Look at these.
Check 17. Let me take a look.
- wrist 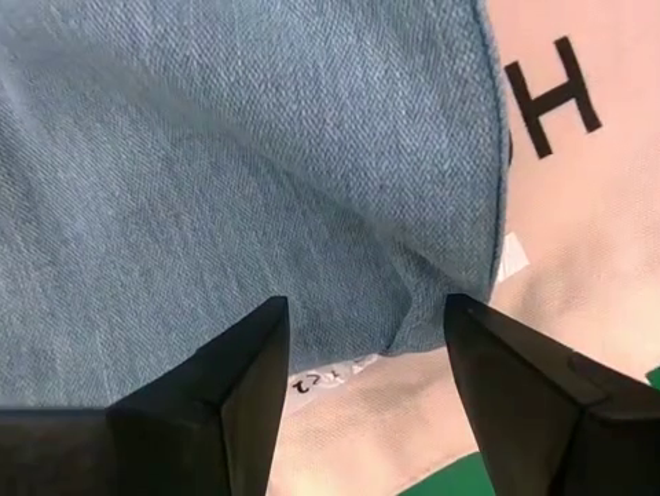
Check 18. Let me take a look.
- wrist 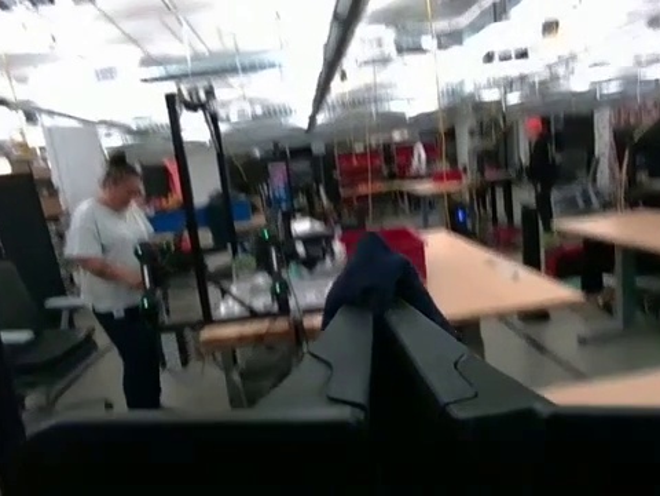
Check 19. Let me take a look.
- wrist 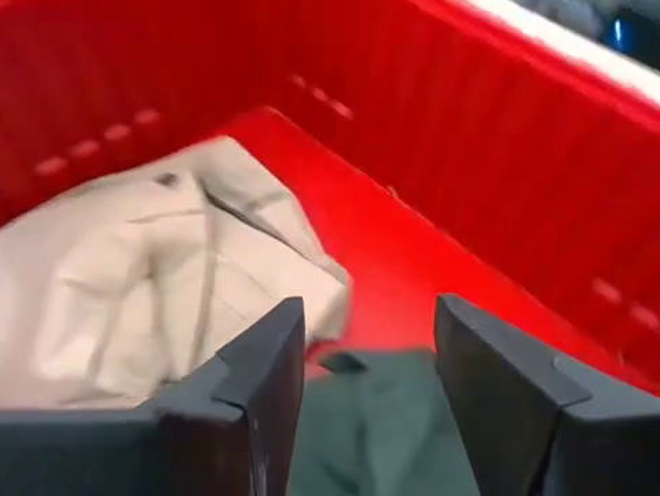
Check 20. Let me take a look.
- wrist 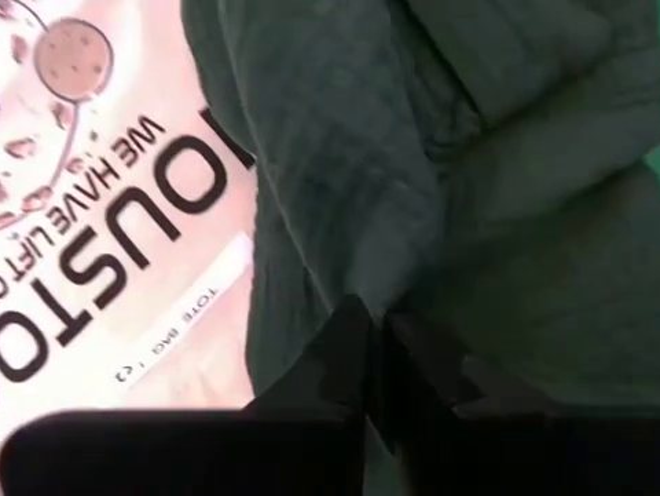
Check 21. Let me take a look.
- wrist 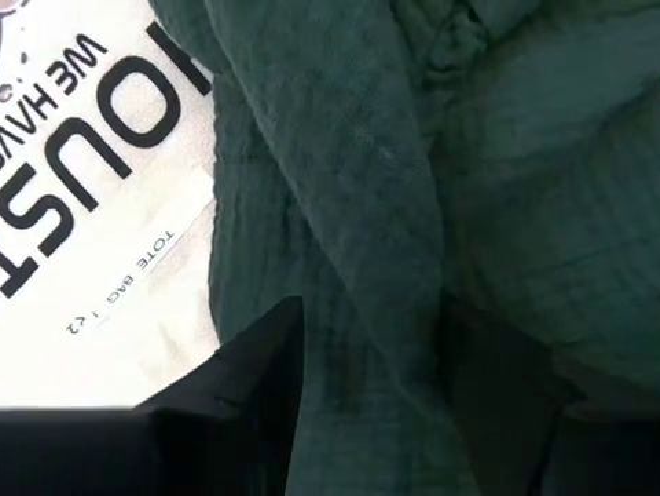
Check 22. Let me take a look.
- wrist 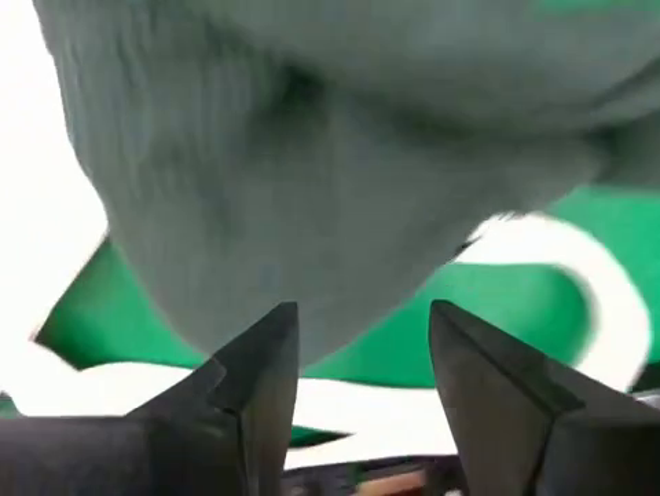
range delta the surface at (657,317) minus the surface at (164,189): 5.8 cm
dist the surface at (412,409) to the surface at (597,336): 9.4 cm
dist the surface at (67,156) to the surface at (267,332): 12.8 cm
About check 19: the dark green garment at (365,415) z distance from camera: 28.7 cm
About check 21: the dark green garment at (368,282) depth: 10.7 cm
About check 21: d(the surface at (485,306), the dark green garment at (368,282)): 3.3 cm
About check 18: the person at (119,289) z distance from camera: 244.0 cm
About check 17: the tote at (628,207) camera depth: 14.3 cm
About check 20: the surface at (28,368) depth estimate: 19.0 cm
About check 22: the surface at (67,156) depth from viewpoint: 16.3 cm
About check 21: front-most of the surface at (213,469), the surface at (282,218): The surface at (213,469)
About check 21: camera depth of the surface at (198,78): 15.2 cm
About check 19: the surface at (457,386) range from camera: 9.2 cm
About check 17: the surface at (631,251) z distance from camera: 14.5 cm
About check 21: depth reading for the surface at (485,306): 11.5 cm
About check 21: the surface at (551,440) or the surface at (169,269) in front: The surface at (551,440)
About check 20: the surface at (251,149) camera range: 16.5 cm
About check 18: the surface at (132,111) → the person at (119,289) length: 333.3 cm
